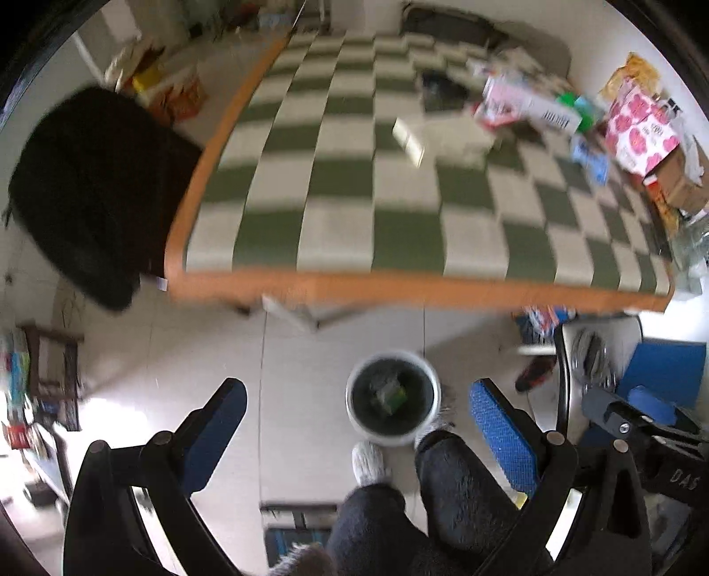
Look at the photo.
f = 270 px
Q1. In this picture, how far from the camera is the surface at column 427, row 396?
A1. approximately 68.6 cm

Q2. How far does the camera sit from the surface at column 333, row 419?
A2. approximately 88.1 cm

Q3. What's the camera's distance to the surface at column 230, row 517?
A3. approximately 74.3 cm

